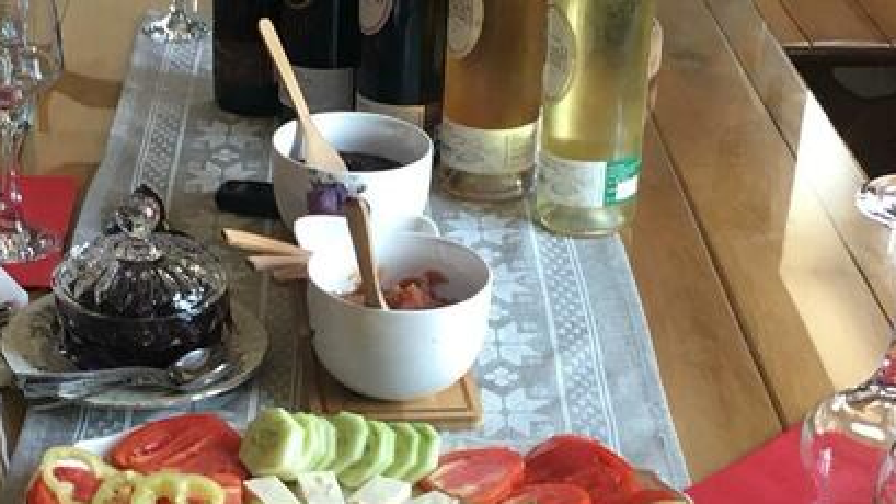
### what depth is the stemmed wine glass at column 886, row 391 at
a: 2.69 m
b: 1.45 m
c: 0.78 m
d: 4.99 m
b

### If you measured from the camera, would the surface at column 320, row 187 or the surface at column 384, row 485 be closer?
a: the surface at column 384, row 485
b: the surface at column 320, row 187
a

### Which of the white bowl at column 399, row 331 and the surface at column 485, row 79 is at the front, depth-wise?
a: the white bowl at column 399, row 331
b: the surface at column 485, row 79
a

